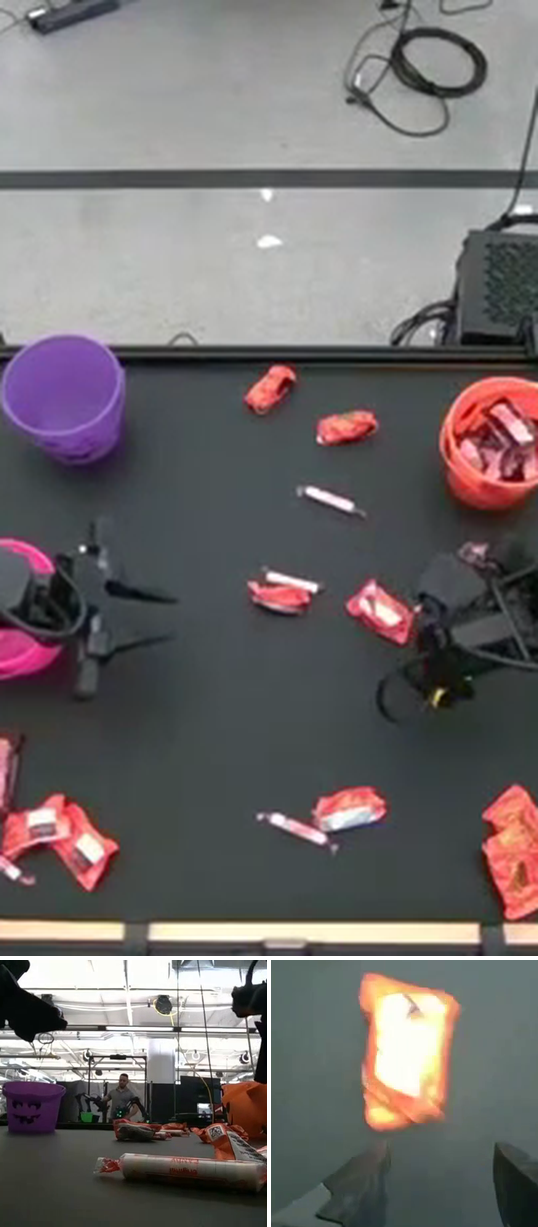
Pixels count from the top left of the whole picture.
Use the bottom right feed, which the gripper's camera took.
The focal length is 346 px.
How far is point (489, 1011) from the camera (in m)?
0.207
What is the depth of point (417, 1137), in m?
0.195
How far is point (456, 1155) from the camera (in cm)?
19.5
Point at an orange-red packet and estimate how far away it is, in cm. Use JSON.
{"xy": [410, 1051], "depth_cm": 18.0}
